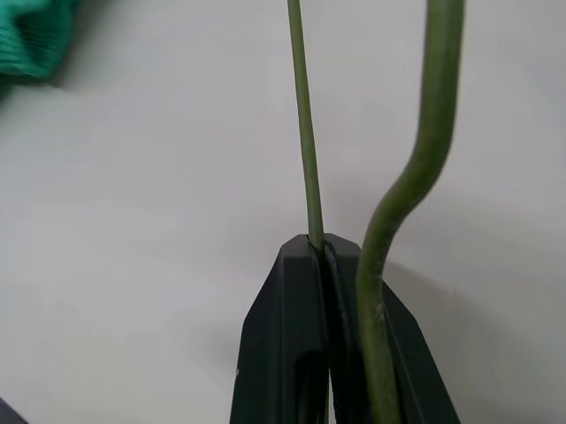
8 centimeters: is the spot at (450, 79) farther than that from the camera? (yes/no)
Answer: No
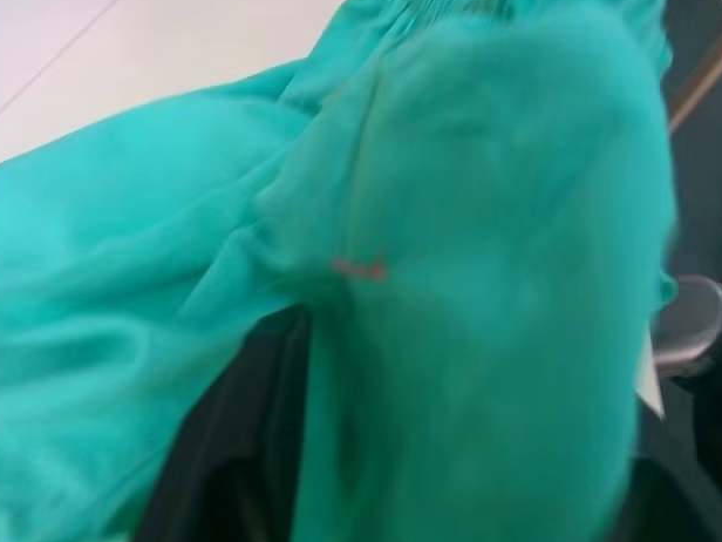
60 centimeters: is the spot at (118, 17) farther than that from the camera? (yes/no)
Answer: No
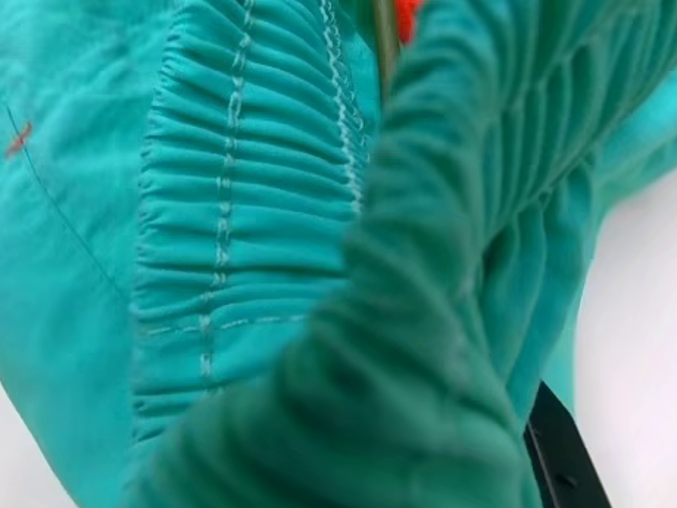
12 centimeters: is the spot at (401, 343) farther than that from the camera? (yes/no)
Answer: No
